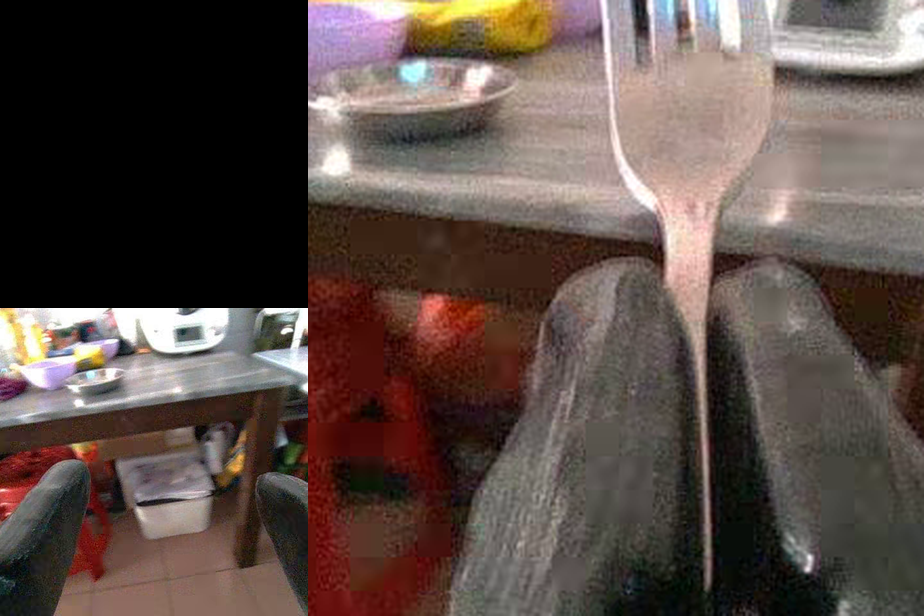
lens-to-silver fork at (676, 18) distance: 0.122 metres
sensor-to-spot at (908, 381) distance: 0.511 metres
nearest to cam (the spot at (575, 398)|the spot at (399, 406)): The spot at (575, 398)
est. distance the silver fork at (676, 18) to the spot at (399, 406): 1.005 metres
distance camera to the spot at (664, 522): 0.061 metres
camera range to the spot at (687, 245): 0.108 metres
